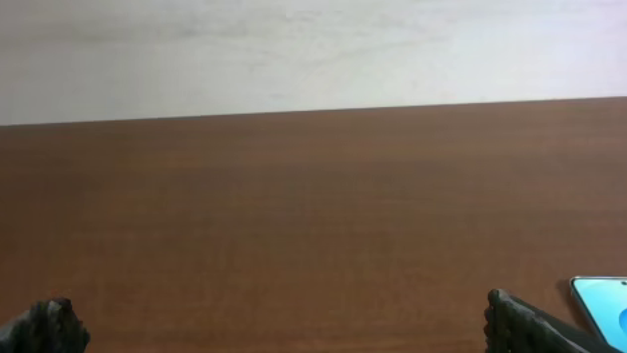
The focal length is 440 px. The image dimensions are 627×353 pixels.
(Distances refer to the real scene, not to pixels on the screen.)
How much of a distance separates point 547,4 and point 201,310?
1.782ft

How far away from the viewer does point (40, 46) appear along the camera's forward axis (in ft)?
1.820

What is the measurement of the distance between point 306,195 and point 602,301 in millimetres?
247

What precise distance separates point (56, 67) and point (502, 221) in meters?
0.580

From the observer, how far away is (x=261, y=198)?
1.417 feet

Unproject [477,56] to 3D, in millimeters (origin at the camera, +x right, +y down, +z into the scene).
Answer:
(218, -160, 586)

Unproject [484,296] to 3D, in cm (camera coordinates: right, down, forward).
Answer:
(12.1, 8.5, 31.7)

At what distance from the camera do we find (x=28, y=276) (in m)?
0.345

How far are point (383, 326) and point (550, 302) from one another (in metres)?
0.119

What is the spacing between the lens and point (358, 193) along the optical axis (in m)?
0.433

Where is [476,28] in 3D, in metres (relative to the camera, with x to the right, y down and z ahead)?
(0.209, -0.191, 0.566)

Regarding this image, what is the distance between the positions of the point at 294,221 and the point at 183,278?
0.111m

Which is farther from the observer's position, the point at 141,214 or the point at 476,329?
the point at 141,214

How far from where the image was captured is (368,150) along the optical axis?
0.509 m

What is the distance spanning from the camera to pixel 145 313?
31.0cm

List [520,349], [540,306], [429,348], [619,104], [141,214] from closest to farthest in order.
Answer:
1. [520,349]
2. [429,348]
3. [540,306]
4. [141,214]
5. [619,104]

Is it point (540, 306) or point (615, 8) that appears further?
point (615, 8)

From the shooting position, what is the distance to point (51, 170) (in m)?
0.495

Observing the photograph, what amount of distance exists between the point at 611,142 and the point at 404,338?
1.244 ft

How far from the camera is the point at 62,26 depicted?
21.34 inches

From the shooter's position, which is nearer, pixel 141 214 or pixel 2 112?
pixel 141 214

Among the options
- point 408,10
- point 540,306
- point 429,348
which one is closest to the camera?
point 429,348

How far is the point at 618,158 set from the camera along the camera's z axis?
0.475 m
